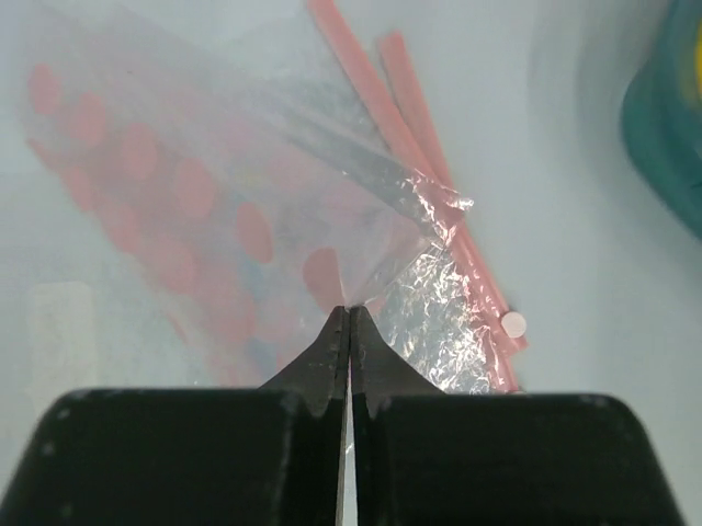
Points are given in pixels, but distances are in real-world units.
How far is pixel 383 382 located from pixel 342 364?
15 mm

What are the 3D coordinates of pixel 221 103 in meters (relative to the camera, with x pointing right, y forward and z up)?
(-0.082, 0.265, 0.096)

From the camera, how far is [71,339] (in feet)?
0.831

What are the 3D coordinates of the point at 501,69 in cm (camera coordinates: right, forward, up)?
(9.4, 27.1, 12.0)

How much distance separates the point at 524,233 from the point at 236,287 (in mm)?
179

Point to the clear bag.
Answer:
(219,197)

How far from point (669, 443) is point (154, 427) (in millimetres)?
323

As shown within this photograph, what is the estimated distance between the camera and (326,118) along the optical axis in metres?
0.266

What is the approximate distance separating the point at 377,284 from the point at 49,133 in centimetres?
22.0

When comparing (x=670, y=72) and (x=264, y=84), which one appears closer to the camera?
(x=670, y=72)

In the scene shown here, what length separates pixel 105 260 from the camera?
0.257 metres

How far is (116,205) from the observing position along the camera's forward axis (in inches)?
10.19

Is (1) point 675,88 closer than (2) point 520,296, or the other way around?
(1) point 675,88

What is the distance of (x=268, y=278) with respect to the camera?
0.258 metres

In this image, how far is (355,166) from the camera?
26.4 centimetres

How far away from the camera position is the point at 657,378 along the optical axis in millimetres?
260

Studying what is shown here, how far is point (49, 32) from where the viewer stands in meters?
0.265
